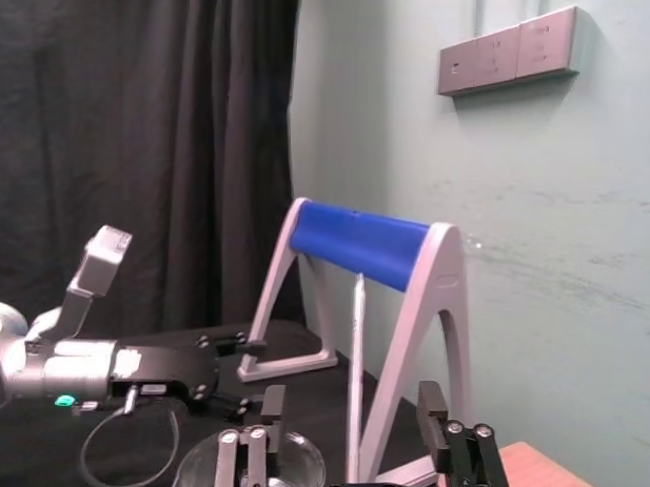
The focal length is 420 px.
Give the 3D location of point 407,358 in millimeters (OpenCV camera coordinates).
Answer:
(74, 104, 371)

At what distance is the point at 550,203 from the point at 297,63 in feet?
3.295

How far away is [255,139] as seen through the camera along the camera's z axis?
999 millimetres

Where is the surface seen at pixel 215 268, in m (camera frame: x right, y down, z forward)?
(-0.290, 0.067, 1.101)

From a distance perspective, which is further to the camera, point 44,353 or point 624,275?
point 624,275

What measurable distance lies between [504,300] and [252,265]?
21.64 inches

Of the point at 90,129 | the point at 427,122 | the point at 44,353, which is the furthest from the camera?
the point at 90,129

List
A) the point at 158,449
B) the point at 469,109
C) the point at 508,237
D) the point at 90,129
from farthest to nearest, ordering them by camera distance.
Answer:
1. the point at 90,129
2. the point at 469,109
3. the point at 508,237
4. the point at 158,449

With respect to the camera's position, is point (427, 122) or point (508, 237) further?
point (427, 122)

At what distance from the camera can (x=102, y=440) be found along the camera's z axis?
458 mm

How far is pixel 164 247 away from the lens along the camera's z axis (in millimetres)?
1127

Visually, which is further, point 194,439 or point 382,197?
point 382,197

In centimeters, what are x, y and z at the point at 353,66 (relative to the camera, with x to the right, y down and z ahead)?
(7.7, -47.5, 112.1)

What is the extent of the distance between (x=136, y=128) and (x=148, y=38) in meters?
0.239

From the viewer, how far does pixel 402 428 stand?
521 mm

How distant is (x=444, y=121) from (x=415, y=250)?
1.817 ft

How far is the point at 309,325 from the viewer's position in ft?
4.100

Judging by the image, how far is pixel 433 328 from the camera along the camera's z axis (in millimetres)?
903

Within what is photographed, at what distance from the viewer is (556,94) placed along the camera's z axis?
65.5 cm

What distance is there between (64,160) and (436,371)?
1097mm

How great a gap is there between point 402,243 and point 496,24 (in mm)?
562

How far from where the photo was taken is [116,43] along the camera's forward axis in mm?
1110

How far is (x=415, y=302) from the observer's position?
37.2cm
